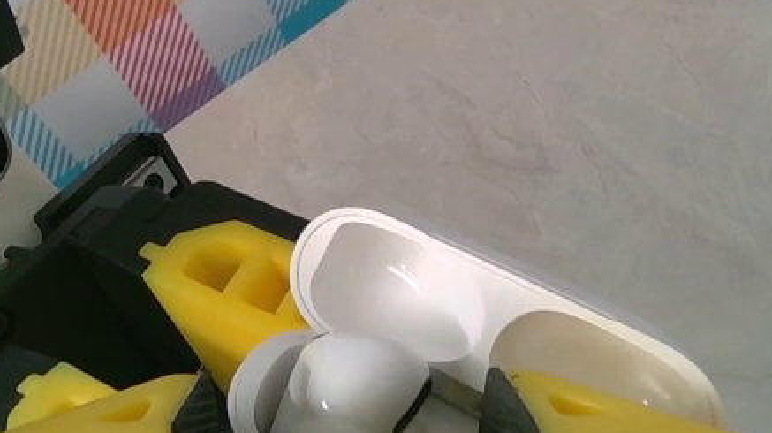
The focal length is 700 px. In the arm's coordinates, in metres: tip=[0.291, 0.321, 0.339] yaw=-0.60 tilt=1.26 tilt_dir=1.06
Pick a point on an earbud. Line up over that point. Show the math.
Earbud: pixel (355, 393)
Going straight down, the gripper lands at: (349, 409)
Error right in the image ≈ 0.003 m
Error up in the image ≈ -0.001 m
Image right, in the arm's axes = (cos(yaw), sin(yaw)) = (cos(-0.60), sin(-0.60)) = (0.825, -0.565)
Image up, in the arm's axes = (-sin(yaw), cos(yaw)) = (0.565, 0.825)
Move = error right × image right + error up × image up = 0.003 × (0.825, -0.565) + (-0.001) × (0.565, 0.825) = (0.002, -0.003) m
Goal = tip + move = (0.291, 0.321) + (0.002, -0.003) = (0.293, 0.318) m
Length of the move = √(0.002² + (-0.003)²) = 0.004 m
Lined up before the move (within 0.02 m)? 0.004 < 0.02, so yes
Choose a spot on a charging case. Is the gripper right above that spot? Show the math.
Charging case: pixel (375, 276)
Going straight down, the gripper lands at: (349, 409)
Error right in the image ≈ 0.006 m
Error up in the image ≈ 0.018 m
Image right, in the arm's axes = (cos(yaw), sin(yaw)) = (cos(-0.60), sin(-0.60)) = (0.825, -0.565)
Image up, in the arm's axes = (-sin(yaw), cos(yaw)) = (0.565, 0.825)
Move = error right × image right + error up × image up = 0.006 × (0.825, -0.565) + 0.018 × (0.565, 0.825) = (0.015, 0.011) m
Goal = tip + move = (0.291, 0.321) + (0.015, 0.011) = (0.306, 0.332) m
Length of the move = √(0.015² + 0.011²) = 0.019 m
Lined up (within 0.02 m)? 0.019 < 0.02, so yes
